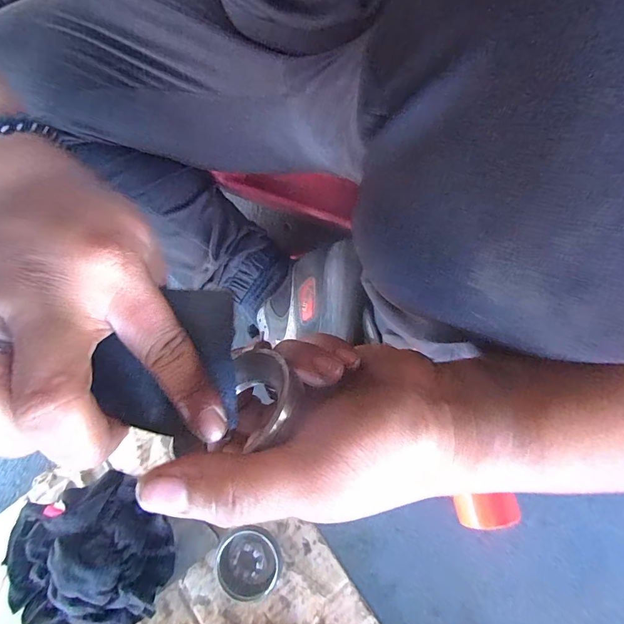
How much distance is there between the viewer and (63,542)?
1.496 feet

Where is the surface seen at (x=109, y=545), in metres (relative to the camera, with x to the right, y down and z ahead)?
(-0.234, 0.269, 0.459)

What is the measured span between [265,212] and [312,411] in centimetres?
48.2

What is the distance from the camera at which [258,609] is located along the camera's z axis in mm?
464

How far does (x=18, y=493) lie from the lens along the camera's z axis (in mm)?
499

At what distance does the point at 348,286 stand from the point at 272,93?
0.698ft

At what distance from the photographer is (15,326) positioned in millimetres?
134

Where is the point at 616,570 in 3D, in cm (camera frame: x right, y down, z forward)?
(35.5, 30.0, 47.8)

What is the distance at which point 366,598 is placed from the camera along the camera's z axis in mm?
466

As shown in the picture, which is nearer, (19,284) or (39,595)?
(19,284)

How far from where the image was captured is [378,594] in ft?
1.53

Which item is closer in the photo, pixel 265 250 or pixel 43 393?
pixel 43 393

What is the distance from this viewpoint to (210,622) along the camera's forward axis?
0.46 metres

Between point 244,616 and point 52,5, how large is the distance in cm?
68.0

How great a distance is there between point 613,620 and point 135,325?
0.61 metres

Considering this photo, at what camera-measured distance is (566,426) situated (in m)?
0.16

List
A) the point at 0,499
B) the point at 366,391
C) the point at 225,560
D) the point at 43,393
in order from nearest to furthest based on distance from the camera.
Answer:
the point at 43,393 < the point at 366,391 < the point at 225,560 < the point at 0,499

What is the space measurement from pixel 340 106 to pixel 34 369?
0.949 ft

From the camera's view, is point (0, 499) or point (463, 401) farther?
point (0, 499)

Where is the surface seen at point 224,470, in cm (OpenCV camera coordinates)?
(-2.9, 5.3, 13.3)

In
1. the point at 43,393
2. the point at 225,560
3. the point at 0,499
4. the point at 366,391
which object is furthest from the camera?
the point at 0,499

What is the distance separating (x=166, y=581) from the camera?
18.15 inches

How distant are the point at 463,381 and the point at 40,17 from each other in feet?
1.62
